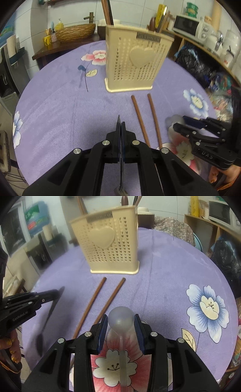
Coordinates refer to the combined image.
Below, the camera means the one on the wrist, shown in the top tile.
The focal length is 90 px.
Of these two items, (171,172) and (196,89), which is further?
(196,89)

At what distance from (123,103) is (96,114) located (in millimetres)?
65

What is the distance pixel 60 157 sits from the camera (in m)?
0.113

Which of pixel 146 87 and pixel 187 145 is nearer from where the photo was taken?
pixel 187 145

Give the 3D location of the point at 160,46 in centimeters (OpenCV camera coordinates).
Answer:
(8.0, -11.1, 15.2)

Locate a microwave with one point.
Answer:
(187, 27)

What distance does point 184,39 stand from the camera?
0.528m

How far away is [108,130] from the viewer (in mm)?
163

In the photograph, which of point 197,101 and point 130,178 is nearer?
point 130,178

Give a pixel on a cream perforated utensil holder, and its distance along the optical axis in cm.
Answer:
(135, 60), 17.0 cm

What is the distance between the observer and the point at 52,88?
21.0 cm

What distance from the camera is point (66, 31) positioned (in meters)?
0.448

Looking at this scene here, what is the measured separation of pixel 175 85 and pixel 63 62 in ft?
1.476

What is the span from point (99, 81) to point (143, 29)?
175 millimetres

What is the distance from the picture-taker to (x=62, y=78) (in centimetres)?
24.1

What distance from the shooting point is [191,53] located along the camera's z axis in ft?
1.668

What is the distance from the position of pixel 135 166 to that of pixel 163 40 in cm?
23.7

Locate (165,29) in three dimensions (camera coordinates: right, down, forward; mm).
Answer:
(473, -763, 677)

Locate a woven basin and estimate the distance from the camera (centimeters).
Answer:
(75,33), 49.3 centimeters

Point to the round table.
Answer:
[52,113]

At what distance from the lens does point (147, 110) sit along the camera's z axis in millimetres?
203
